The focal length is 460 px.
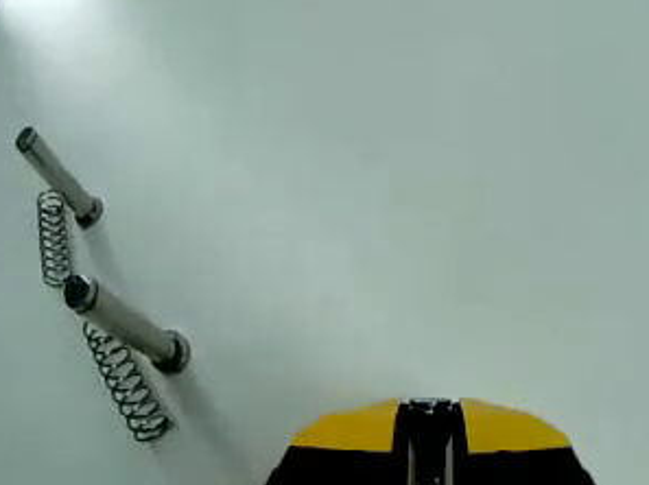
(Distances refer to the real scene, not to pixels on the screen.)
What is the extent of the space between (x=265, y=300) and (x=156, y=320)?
1.89 inches

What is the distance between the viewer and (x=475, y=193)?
179 mm

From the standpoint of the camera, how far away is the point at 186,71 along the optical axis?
0.255m

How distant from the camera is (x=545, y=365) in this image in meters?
0.140

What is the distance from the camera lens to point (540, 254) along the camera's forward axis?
0.525 ft

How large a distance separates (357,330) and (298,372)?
2.6cm

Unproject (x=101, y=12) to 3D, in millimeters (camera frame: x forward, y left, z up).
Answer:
(331, 205, 185)

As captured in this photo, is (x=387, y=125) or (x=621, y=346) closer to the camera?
(x=621, y=346)

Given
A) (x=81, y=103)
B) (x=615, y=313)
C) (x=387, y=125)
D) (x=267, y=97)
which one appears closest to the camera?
(x=615, y=313)

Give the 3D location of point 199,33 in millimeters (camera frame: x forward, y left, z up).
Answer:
(275, 88, 132)

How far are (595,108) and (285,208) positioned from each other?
0.154 m

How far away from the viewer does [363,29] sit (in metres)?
0.245

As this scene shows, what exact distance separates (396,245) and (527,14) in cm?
17.4

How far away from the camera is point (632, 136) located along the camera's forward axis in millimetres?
176

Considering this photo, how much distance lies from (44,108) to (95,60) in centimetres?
5.1

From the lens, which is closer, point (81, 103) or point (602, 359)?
point (602, 359)

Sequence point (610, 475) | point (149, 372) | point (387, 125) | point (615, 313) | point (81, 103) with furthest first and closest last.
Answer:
point (81, 103) → point (387, 125) → point (149, 372) → point (615, 313) → point (610, 475)

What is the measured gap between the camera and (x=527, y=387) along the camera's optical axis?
138 millimetres

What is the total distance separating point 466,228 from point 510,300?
0.034 meters

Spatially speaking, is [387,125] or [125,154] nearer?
[387,125]

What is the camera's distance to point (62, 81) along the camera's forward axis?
0.940 feet

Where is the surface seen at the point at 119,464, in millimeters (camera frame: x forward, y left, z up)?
(152, 83, -86)

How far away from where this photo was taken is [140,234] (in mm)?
202
